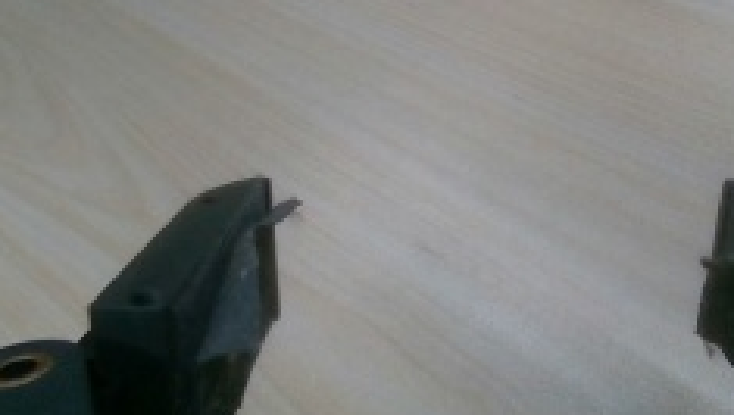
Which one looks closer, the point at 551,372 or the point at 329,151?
the point at 551,372

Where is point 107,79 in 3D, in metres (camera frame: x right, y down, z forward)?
(-0.080, -0.040, 0.217)

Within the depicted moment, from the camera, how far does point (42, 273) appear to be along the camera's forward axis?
0.598 ft

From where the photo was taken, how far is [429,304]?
150mm

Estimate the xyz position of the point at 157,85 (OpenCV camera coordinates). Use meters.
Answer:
(-0.063, -0.037, 0.210)

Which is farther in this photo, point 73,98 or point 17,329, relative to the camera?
point 73,98

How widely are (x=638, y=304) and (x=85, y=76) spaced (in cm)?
17.8

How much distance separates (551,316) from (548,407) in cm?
1.9

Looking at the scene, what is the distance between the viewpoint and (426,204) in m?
0.163

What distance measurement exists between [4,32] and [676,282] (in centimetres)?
23.1

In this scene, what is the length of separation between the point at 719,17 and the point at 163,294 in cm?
16.1

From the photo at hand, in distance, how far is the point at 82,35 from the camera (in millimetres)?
232

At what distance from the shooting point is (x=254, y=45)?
0.685 ft

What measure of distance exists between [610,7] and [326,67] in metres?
0.082

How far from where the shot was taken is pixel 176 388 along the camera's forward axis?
7.0 cm

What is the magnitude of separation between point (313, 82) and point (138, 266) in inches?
4.91

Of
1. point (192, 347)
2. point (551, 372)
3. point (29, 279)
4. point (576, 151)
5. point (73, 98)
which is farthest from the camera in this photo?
point (73, 98)

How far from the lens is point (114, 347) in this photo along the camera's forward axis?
70mm

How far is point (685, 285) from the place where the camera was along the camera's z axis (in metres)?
0.136

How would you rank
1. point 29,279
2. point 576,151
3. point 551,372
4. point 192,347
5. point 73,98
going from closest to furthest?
point 192,347 → point 551,372 → point 576,151 → point 29,279 → point 73,98

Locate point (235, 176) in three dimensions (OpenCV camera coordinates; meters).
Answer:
(-0.034, -0.008, 0.183)

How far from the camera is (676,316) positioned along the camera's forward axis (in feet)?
0.438

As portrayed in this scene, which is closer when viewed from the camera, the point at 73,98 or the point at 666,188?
the point at 666,188
